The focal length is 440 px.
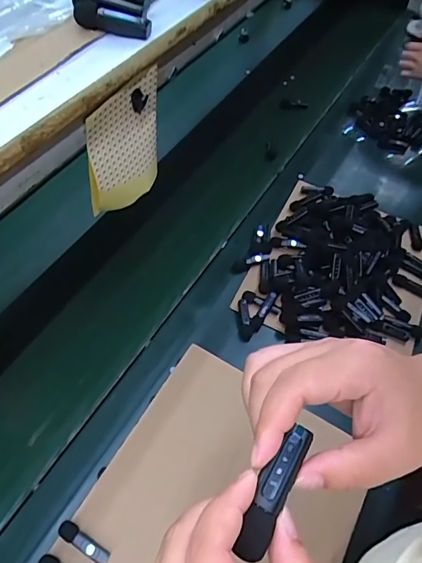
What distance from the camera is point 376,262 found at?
76.4cm

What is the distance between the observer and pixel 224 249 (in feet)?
2.662

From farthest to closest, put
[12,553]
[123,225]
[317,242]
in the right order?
[123,225], [317,242], [12,553]

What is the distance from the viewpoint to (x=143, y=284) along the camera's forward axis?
1084 millimetres

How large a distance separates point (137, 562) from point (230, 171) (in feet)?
2.612

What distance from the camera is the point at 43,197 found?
2.409 feet

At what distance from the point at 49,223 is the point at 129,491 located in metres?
0.459

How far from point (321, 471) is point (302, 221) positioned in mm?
647

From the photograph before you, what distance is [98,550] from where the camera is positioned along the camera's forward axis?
1.665 feet

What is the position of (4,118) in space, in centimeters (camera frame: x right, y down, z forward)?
(-14.1, -11.1, 29.2)

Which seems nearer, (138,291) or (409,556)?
(409,556)

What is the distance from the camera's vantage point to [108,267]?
1073mm

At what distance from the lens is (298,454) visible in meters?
0.218

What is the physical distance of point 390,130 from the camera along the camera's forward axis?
1.016 metres

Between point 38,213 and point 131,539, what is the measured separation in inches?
20.56

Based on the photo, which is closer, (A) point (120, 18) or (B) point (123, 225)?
(A) point (120, 18)

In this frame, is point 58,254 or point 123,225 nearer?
point 58,254

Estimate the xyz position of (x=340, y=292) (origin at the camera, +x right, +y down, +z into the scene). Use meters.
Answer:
(0.217, 0.019, 0.745)

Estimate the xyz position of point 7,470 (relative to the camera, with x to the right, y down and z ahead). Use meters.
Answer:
(-0.305, 0.283, 0.654)

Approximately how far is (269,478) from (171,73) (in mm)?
361

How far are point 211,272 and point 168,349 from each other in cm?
16.9

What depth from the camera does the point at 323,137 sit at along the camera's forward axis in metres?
1.005

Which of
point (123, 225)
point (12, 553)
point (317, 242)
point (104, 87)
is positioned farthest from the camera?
point (123, 225)
